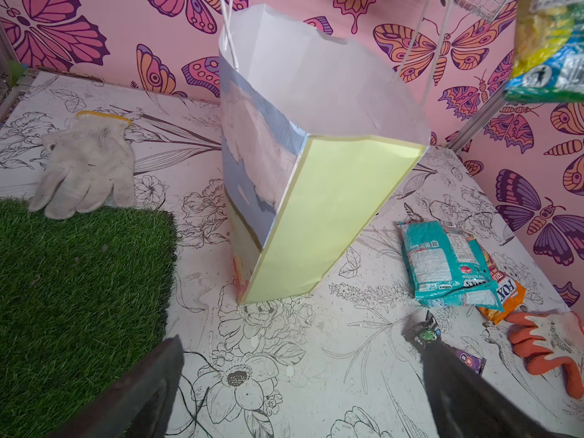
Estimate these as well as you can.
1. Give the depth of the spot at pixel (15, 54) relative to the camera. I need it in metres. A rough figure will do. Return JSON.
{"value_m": 0.46}
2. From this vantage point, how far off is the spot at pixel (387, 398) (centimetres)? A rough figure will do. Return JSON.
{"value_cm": 34}
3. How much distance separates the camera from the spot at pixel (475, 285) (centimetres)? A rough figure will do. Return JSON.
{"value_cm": 41}
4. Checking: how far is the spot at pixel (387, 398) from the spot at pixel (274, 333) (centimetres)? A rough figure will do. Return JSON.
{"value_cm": 18}
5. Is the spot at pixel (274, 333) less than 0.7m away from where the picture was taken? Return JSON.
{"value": true}
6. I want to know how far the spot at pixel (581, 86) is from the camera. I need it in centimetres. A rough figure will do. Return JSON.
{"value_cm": 12}
